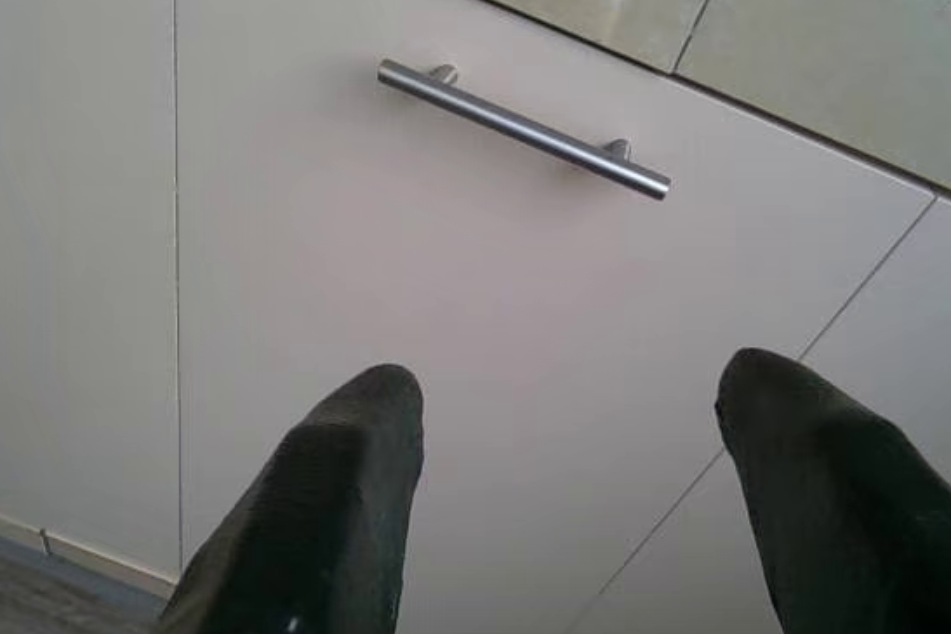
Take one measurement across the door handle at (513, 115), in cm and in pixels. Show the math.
Physical span ≈ 14.8 cm
Endpoints: (383, 59), (670, 184)
Apparent span = √((670 - 383)² + (184 - 59)²) = 313 px
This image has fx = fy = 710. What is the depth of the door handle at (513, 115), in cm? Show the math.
Distance from the camera = focal length × physical span / apparent span = 710 × 14.8 / 313 = 33.6 cm
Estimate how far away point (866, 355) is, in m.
0.401
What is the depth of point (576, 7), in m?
0.318
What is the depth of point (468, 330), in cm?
45.3
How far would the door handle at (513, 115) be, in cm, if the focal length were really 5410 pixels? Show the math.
Distance from the camera = focal length × physical span / apparent span = 5410 × 14.8 / 313 = 255.8 cm
